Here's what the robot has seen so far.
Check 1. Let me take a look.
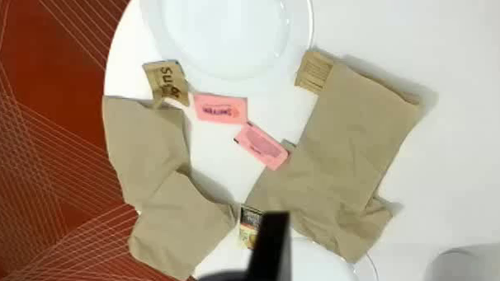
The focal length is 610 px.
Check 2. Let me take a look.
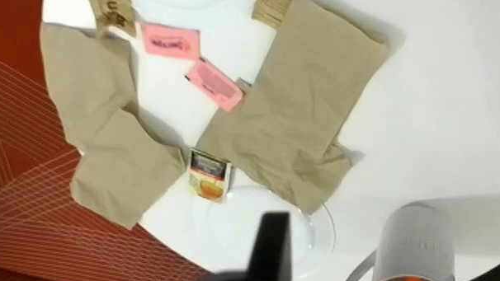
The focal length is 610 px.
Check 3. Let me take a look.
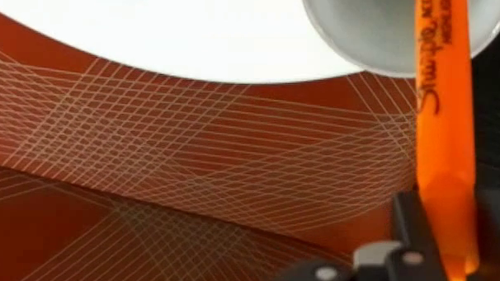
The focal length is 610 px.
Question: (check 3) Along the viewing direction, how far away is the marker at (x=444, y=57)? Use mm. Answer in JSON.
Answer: {"value_mm": 175}

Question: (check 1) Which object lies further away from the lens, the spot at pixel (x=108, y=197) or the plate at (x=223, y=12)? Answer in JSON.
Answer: {"value": "spot at pixel (x=108, y=197)"}

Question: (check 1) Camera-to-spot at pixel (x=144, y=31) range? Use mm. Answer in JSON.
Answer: {"value_mm": 684}

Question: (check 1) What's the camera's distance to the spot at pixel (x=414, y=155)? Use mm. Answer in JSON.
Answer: {"value_mm": 663}

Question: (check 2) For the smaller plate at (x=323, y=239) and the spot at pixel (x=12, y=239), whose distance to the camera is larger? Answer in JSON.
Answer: {"value": "spot at pixel (x=12, y=239)"}

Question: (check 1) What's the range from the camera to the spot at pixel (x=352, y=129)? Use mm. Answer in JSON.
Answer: {"value_mm": 661}

